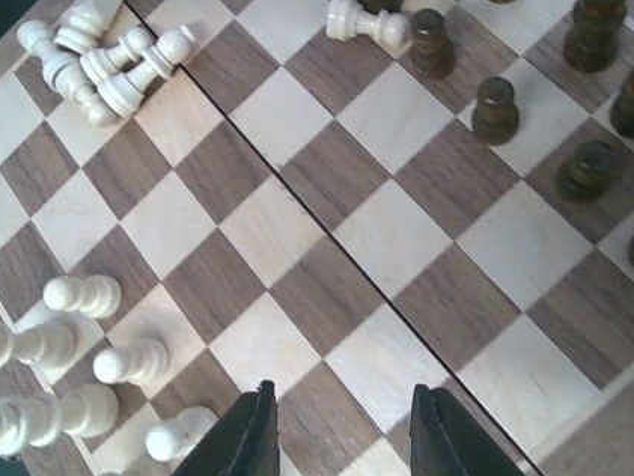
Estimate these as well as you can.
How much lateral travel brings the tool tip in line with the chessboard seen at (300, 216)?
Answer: 14 mm to the left
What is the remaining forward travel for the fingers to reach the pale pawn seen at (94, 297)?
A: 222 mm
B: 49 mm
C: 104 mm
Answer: C: 104 mm
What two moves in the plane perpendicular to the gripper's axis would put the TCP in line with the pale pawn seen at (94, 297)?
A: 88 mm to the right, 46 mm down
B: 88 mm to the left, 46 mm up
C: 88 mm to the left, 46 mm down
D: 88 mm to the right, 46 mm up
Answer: C: 88 mm to the left, 46 mm down
